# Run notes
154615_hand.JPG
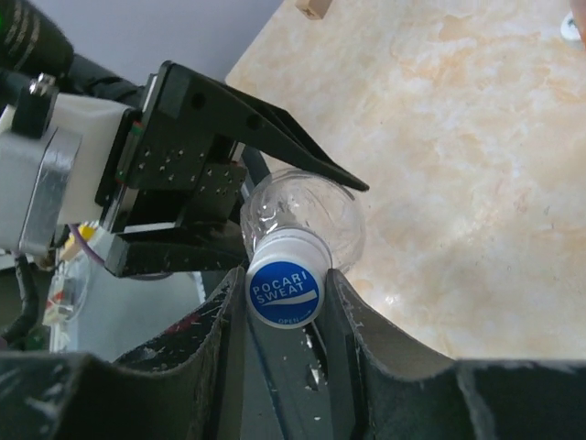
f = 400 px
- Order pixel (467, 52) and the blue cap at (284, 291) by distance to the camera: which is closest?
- The blue cap at (284, 291).
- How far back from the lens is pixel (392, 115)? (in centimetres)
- 38.7 centimetres.
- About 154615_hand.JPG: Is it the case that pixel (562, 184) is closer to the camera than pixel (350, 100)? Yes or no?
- Yes.
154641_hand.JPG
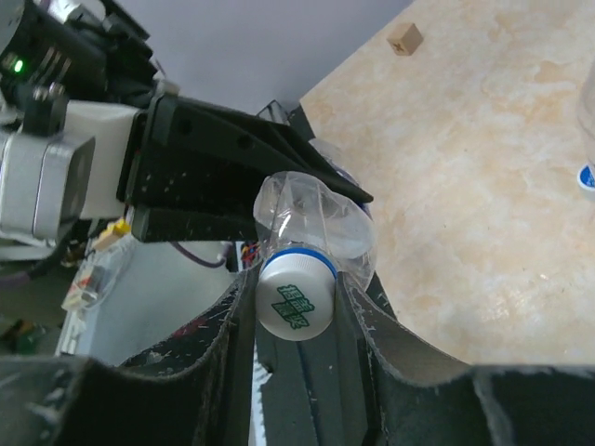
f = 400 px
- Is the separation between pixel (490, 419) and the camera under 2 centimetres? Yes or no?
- No.
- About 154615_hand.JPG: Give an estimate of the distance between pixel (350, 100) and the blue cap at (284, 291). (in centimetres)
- 34.5 centimetres.
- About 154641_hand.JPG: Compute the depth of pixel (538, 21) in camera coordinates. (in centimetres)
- 42.6 centimetres.
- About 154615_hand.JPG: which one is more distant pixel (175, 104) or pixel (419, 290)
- Pixel (419, 290).
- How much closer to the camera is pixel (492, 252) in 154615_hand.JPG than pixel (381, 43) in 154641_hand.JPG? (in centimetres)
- 33.7 centimetres.
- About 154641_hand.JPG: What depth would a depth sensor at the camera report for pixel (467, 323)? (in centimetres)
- 30.5 centimetres.
